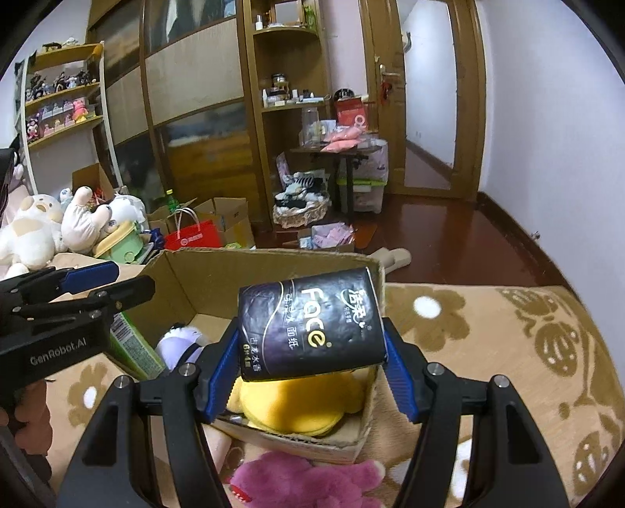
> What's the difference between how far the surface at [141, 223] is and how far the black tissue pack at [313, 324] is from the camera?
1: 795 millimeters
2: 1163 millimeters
1
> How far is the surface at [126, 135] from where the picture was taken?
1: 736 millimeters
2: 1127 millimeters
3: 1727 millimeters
2
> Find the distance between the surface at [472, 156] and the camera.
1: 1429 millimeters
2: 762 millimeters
1
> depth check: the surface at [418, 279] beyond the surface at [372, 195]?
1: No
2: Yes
1
